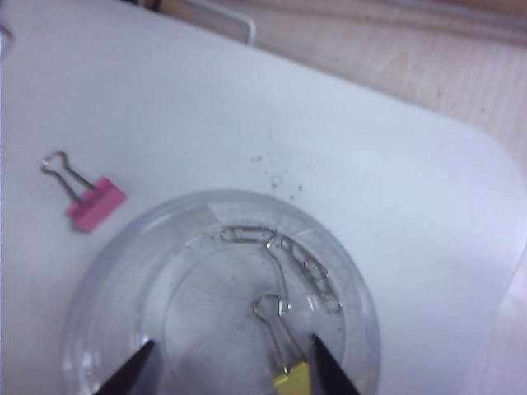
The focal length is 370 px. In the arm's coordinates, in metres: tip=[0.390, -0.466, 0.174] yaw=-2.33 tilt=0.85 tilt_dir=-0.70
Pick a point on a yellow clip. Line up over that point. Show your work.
Yellow clip: pixel (288, 382)
Spot straight below the gripper: (262, 340)
Gap right in the image ≈ 0.012 m
Gap up in the image ≈ -0.017 m
Image right, in the arm's axes = (cos(yaw), sin(yaw)) = (cos(-2.33), sin(-2.33)) = (-0.688, -0.725)
Image up, in the arm's axes = (-sin(yaw), cos(yaw)) = (0.725, -0.688)
Move = gap right × image right + gap up × image up = 0.012 × (-0.688, -0.725) + (-0.017) × (0.725, -0.688) = (-0.021, 0.003) m
Goal = tip + move = (0.390, -0.466) + (-0.021, 0.003) = (0.369, -0.463) m
Length of the move = √((-0.021)² + 0.003²) = 0.021 m
Lined up to begin with (within 0.02 m)? 0.021 ≥ 0.02, so no
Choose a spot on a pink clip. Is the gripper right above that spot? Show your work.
Pink clip: pixel (90, 209)
Spot straight below the gripper: (262, 340)
Gap right in the image ≈ -0.086 m
Gap up in the image ≈ 0.059 m
Image right, in the arm's axes = (cos(yaw), sin(yaw)) = (cos(-2.33), sin(-2.33)) = (-0.688, -0.725)
Image up, in the arm's axes = (-sin(yaw), cos(yaw)) = (0.725, -0.688)
Move = gap right × image right + gap up × image up = -0.086 × (-0.688, -0.725) + 0.059 × (0.725, -0.688) = (0.102, 0.022) m
Goal = tip + move = (0.390, -0.466) + (0.102, 0.022) = (0.492, -0.444) m
Length of the move = √(0.102² + 0.022²) = 0.104 m
Lined up (within 0.02 m)? 0.104 ≥ 0.02, so no
